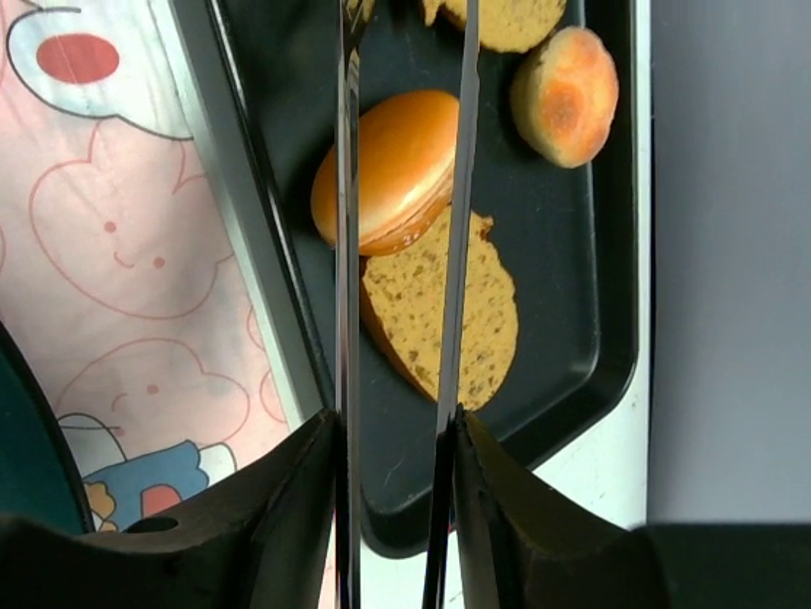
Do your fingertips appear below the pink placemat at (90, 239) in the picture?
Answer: Yes.
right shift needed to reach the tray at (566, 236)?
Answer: yes
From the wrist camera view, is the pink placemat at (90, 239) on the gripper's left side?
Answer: yes
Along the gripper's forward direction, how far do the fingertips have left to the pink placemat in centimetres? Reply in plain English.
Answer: The approach depth from the fingertips to the pink placemat is about 7.5cm.
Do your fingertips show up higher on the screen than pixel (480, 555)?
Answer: Yes.
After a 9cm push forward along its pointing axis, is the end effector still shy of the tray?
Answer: yes
